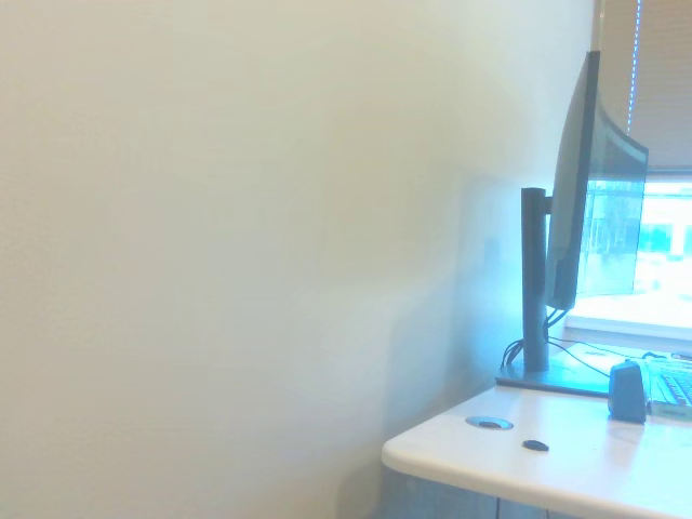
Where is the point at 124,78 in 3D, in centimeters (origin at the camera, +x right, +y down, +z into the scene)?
(-17.3, -14.7, 53.1)

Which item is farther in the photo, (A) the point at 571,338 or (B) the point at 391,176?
(A) the point at 571,338

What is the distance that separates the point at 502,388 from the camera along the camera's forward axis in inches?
47.44

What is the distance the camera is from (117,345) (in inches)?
21.54

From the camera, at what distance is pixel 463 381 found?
1.315m

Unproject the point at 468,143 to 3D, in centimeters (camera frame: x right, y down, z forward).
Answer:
(23.1, -22.3, 123.5)

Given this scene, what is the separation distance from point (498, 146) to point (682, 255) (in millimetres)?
1072

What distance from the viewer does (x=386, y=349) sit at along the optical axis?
3.273 ft

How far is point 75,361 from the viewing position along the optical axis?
513mm

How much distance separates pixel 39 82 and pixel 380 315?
0.603 m

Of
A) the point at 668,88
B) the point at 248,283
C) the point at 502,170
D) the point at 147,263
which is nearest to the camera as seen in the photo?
the point at 147,263

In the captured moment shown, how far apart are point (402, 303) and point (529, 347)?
1.357ft

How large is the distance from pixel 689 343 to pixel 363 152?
5.119 ft

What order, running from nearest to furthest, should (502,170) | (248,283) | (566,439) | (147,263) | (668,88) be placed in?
(147,263) → (248,283) → (566,439) → (502,170) → (668,88)

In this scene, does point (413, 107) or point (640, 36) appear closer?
point (413, 107)

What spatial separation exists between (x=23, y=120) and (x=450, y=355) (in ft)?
3.047

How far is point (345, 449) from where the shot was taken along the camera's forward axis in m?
0.909

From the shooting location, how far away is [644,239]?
7.125 feet

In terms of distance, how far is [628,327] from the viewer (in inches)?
82.21

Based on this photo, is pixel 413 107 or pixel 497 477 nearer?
pixel 497 477

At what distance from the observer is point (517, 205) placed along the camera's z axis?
154.2cm

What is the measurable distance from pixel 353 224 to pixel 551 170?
42.34 inches

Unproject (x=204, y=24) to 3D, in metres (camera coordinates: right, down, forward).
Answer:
(-0.125, -0.216, 0.604)
